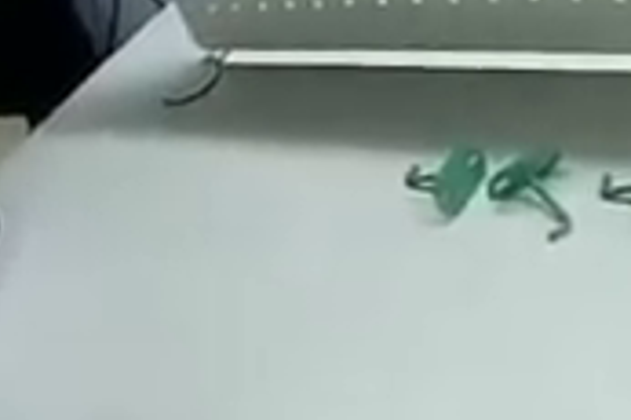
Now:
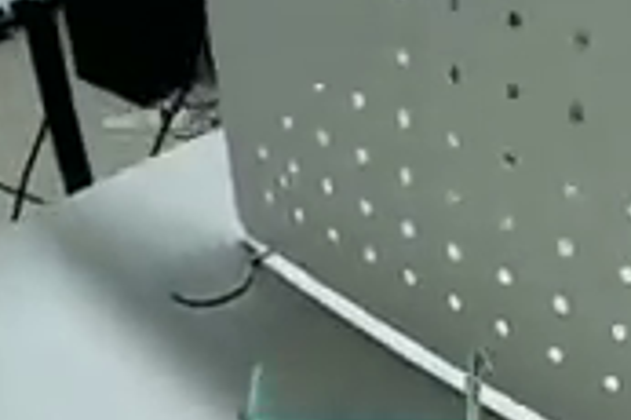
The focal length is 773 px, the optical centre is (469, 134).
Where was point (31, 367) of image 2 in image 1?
[96, 186]
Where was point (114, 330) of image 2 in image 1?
[144, 141]
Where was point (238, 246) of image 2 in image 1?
[201, 61]
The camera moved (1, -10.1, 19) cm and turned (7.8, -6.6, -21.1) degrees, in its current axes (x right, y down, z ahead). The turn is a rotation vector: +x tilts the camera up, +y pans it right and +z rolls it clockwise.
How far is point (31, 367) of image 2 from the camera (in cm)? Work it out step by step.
Same point in image 1: (96, 186)
Lens distortion: too large to triangulate
Estimated depth ~ 33.9 cm
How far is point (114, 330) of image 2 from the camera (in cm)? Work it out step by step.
Same point in image 1: (144, 141)
Lens distortion: too large to triangulate
Estimated depth ~ 36.9 cm
